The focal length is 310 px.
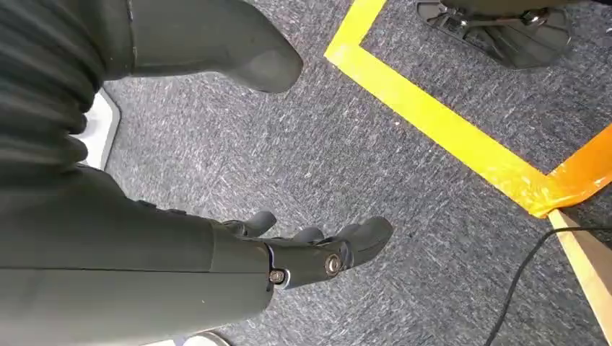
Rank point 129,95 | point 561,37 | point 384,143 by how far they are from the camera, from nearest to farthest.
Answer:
point 561,37 < point 384,143 < point 129,95

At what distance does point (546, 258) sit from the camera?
56.6 cm

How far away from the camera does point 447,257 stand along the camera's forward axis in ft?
2.13

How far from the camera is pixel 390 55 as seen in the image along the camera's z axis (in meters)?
0.65

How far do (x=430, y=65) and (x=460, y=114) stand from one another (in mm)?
115

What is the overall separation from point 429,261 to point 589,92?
0.41 meters

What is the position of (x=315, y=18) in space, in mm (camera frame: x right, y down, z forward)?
(20, -366, 724)

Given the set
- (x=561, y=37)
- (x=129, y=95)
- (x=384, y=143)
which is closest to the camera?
(x=561, y=37)

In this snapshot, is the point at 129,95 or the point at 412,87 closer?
the point at 412,87

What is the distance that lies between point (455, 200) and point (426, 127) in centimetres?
16.0

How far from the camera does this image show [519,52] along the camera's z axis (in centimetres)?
51.7

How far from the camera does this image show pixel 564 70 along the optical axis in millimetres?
504

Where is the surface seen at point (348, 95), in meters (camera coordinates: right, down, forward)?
(0.095, -0.182, 0.712)

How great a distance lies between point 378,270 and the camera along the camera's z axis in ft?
2.43

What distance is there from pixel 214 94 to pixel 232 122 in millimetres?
106

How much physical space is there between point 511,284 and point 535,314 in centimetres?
7.3

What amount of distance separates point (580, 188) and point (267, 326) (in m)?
0.86

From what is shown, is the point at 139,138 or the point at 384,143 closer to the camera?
the point at 384,143

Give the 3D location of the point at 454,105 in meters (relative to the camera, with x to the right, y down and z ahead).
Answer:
(0.285, -0.134, 0.599)

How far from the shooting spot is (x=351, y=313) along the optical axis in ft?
2.62

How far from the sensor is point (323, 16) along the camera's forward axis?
0.71 meters

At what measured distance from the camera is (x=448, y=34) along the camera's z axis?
57.8 cm

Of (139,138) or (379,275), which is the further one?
(139,138)
